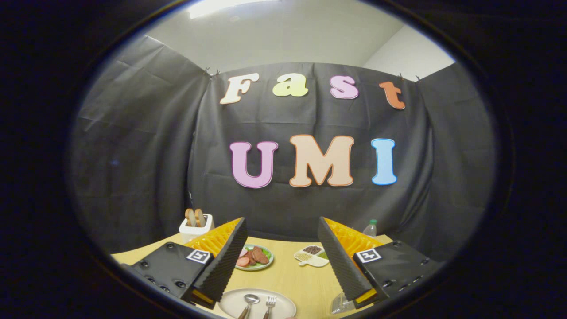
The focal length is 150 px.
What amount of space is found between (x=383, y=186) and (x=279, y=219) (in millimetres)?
643

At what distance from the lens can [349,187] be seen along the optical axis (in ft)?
2.41

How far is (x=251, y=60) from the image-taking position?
1005mm

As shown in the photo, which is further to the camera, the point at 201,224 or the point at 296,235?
the point at 296,235

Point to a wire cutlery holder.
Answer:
[342,305]

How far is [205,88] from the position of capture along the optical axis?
923 millimetres

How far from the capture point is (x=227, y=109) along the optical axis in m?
0.87

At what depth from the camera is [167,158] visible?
71.9cm

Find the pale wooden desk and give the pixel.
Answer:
(288,277)

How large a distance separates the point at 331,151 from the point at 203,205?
916 mm

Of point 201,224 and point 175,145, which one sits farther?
point 175,145

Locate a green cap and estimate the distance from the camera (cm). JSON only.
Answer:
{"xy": [373, 222], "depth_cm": 45.4}

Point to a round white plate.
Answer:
(230, 303)

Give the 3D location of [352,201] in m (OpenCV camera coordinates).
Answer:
(0.368, 0.233, 0.725)

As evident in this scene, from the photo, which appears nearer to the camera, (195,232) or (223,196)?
(195,232)

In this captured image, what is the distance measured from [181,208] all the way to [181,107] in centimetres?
82.8

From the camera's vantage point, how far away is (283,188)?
0.79 m

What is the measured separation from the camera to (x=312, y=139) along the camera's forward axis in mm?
780

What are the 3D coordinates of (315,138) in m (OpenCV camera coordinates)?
(0.164, -0.173, 0.783)

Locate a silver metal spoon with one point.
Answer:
(250, 301)

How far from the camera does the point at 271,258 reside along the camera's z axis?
0.49 meters

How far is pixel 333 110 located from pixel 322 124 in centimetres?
12.7

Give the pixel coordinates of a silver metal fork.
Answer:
[269,305]
